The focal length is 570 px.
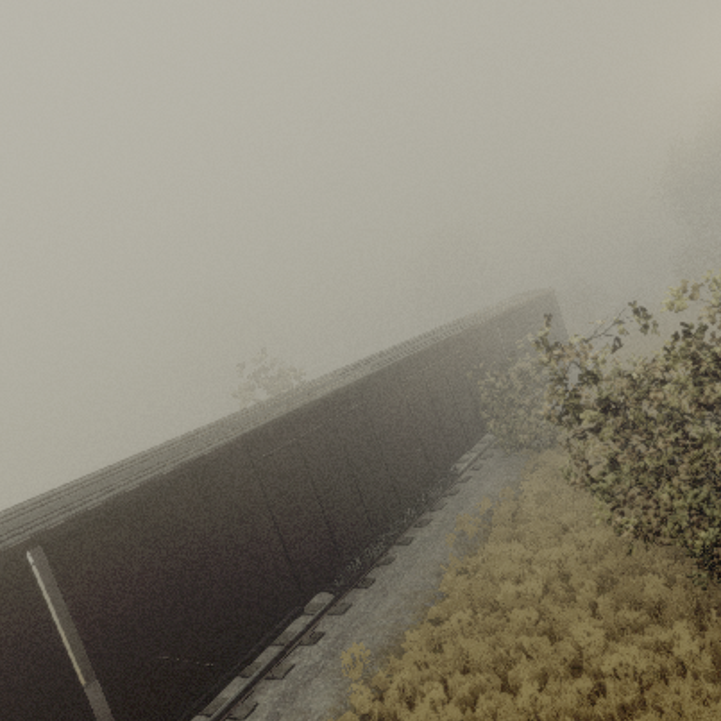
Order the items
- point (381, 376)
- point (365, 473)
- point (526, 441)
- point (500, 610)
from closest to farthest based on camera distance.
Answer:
point (500, 610), point (365, 473), point (381, 376), point (526, 441)

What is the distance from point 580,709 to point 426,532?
7.90 m

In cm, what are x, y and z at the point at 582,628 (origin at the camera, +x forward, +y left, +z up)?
(956, -391, -472)

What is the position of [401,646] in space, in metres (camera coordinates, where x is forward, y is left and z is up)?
(11.47, -0.88, -5.81)

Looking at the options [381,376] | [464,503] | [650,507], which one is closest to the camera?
[650,507]

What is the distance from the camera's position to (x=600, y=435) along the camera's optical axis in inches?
373

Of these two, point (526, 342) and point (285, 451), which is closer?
point (285, 451)

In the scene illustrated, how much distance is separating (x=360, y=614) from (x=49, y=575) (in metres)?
6.21

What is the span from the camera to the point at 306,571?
38.6 feet

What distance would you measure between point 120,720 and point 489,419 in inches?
566

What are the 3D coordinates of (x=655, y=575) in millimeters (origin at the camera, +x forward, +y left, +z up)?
(10326, -5683, -4138)

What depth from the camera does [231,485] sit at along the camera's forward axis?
10901mm

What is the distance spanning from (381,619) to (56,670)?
21.3ft

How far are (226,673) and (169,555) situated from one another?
2.28 metres

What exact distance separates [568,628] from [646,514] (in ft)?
8.77

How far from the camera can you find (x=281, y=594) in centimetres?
1116

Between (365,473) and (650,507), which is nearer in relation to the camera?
(650,507)

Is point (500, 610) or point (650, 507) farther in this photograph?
point (500, 610)

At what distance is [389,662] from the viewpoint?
36.7 feet
